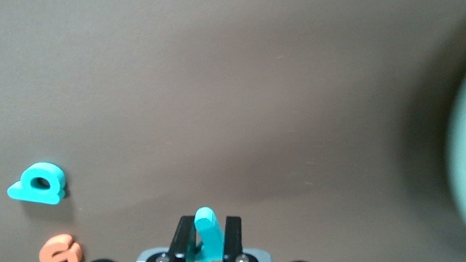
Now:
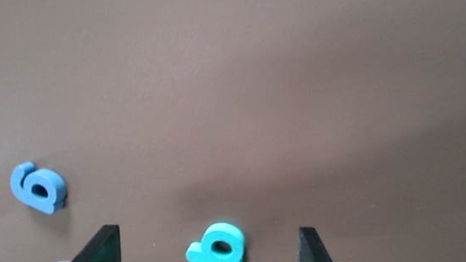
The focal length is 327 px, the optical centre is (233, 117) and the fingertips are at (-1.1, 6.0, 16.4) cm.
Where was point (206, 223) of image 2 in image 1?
[28, 163]
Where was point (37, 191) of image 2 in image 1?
out of view
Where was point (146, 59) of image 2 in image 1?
out of view
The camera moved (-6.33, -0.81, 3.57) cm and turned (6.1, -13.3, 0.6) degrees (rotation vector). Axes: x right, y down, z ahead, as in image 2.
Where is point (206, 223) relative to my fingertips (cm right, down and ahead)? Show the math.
Match in image 1: (28, 163)
Lens distortion: small
With the camera's turn undone = (28, 163) rotated by (-6.1, 13.3, -0.6) degrees = (120, 194)
Disparity in x = 120 − 206 = -86 px
Pixels from centre = 120 − 233 = -113 px
Depth = (focal length × move right − pixels from centre × move ahead) ÷ disparity = (327 × (-6.33) − (-113) × 3.57) ÷ (-86) = (-2069.91 − (-403.41)) ÷ (-86) = -1666.5 ÷ (-86) = 19.4 cm
Right of the camera = (x − centre x) × depth ÷ focal length = (206 − 233) × 19.4 ÷ 327 = -1.6 cm
Down from the camera = (y − centre y) × depth ÷ focal length = (223 − 117) × 19.4 ÷ 327 = 6.3 cm
Offset = (right, down, depth) − fingertips = (-1.6, 6.3, 19.4) − (-1.1, 6.0, 16.4) = (-0.5, 0.3, 3.0) cm
If I closed now, would that point be between the fingertips? no
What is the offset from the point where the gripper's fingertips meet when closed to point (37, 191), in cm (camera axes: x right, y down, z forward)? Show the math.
Match in image 1: out of view, so can't triangulate
Depth ≈ 20.0 cm
Right of the camera ≈ -12.2 cm
Down from the camera ≈ 4.6 cm
Offset = (right, down, depth) − fingertips = (-12.2, 4.6, 20.0) − (-1.1, 6.0, 16.4) = (-11.1, -1.4, 3.6) cm
If I closed now, would that point be between the fingertips? no
